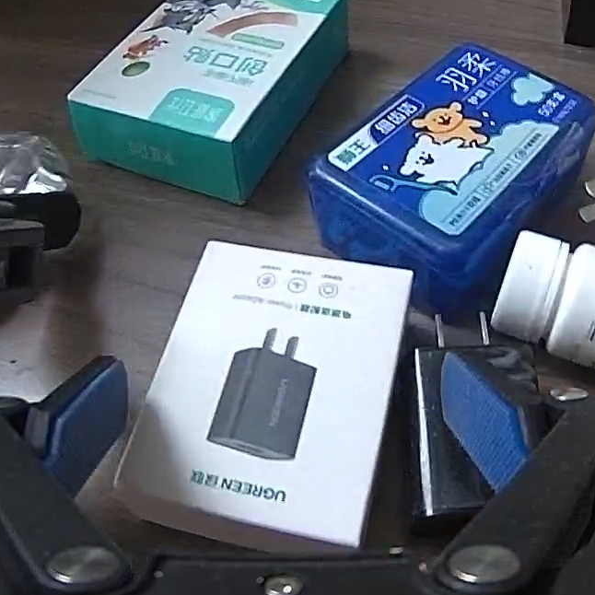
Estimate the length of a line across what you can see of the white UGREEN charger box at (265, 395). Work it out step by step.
True size ≈ 5.6 cm
Edges: (155, 373), (384, 420)
Apparent size = √((384 − 155)² + (420 − 373)²) = 234 px
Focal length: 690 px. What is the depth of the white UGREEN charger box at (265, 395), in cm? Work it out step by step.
Distance from the camera = focal length × true size ÷ apparent size = 690 × 5.6 ÷ 234 = 16.5 cm
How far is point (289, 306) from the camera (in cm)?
17.4
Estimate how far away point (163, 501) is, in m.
0.143
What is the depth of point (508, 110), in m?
0.211
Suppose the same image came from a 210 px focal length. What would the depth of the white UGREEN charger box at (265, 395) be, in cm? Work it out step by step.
Distance from the camera = focal length × true size ÷ apparent size = 210 × 5.6 ÷ 234 = 5.0 cm
